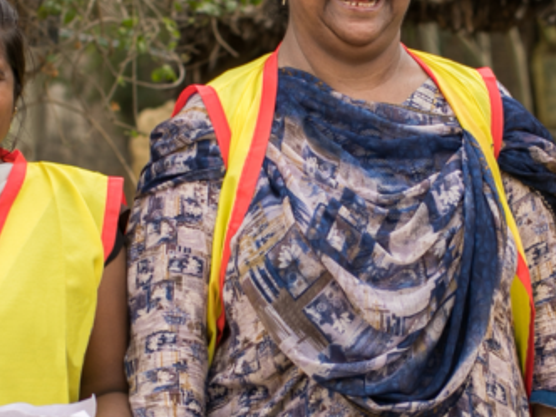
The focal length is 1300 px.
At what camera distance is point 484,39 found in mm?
13697

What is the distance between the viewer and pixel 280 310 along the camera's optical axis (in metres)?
2.18

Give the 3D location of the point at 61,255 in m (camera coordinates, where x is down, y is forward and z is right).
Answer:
(0.08, 2.23, -0.36)

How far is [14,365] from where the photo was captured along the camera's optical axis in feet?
7.03

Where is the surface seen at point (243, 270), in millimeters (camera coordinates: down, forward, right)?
(105, 2221, -57)

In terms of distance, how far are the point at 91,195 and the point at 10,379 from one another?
361 mm

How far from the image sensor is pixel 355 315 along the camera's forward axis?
2.14 meters

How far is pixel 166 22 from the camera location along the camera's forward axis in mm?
4375

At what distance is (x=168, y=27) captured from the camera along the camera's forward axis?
4.37 meters

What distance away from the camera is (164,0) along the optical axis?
5.00 meters

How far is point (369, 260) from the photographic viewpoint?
216 centimetres

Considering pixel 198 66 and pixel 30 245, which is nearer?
pixel 30 245

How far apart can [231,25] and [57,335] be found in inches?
174

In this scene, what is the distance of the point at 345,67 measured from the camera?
2.37 metres

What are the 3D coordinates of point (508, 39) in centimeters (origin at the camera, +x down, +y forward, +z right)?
(-145, 1100, 197)

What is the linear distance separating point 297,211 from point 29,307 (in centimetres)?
47

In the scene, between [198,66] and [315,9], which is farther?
[198,66]

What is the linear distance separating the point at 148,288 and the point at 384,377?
436mm

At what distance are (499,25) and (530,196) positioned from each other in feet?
13.4

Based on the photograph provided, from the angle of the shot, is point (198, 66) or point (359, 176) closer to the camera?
point (359, 176)

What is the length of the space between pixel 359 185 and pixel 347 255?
14cm
